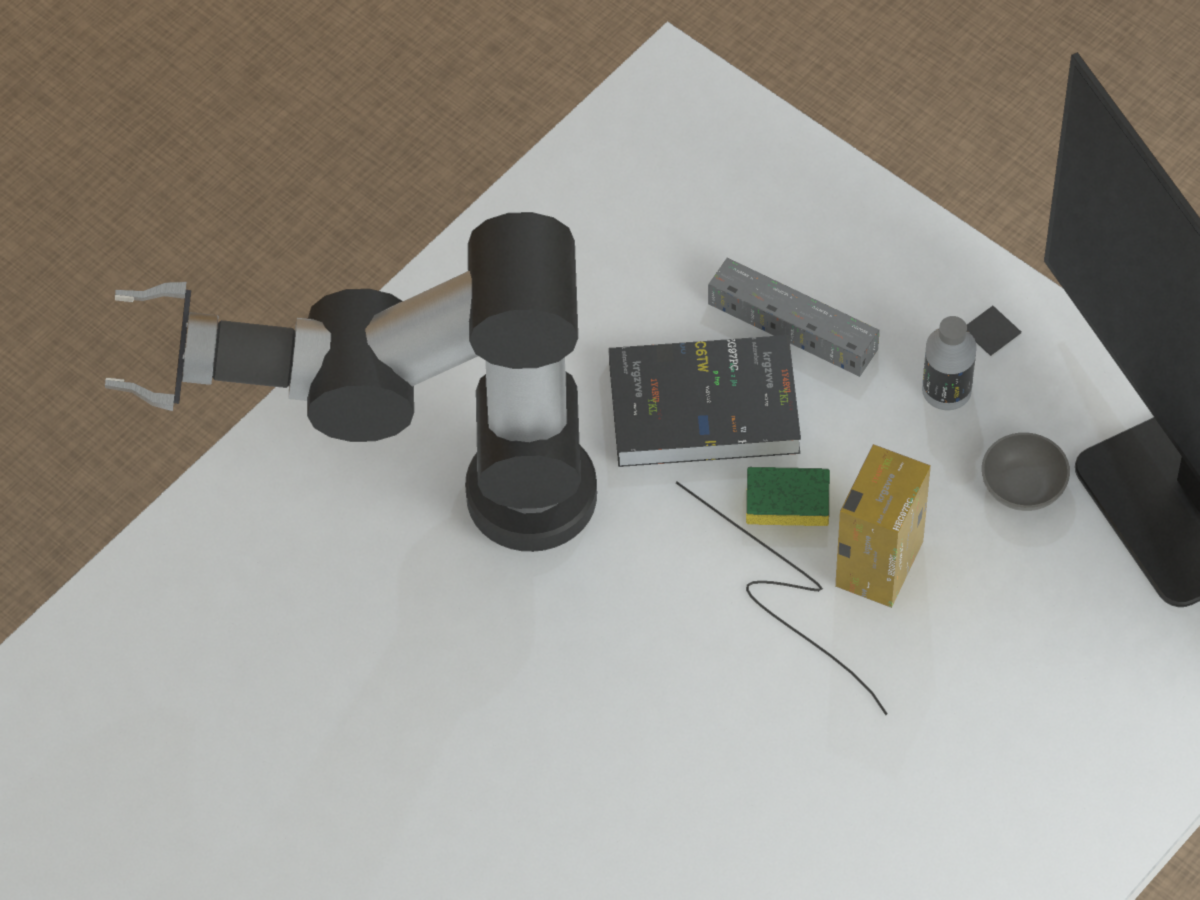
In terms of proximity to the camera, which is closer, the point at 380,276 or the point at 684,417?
the point at 684,417

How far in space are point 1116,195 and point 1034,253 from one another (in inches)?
47.92

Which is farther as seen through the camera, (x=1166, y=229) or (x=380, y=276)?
(x=380, y=276)

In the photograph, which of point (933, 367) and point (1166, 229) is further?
point (933, 367)

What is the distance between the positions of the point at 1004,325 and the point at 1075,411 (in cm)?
13.4

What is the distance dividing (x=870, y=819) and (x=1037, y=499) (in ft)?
1.416

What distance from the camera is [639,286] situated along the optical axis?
4570mm

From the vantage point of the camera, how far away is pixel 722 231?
460.7 cm

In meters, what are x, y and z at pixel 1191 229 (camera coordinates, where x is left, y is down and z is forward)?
(-0.594, -0.221, 4.058)

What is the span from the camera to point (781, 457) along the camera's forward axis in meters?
4.447

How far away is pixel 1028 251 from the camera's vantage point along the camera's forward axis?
5420mm

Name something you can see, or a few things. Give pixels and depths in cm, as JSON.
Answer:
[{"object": "bowl", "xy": [1025, 471], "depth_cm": 442.7}, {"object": "tile", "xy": [992, 330], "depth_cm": 452.5}]

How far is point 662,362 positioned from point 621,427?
0.096 meters

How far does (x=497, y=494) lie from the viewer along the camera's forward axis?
4.305 metres

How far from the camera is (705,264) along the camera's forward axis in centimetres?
458.4

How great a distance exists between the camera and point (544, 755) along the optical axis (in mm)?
4258

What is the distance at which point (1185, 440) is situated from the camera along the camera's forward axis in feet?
14.141

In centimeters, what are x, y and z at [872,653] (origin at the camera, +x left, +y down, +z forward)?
(-29.1, 21.7, 431.5)
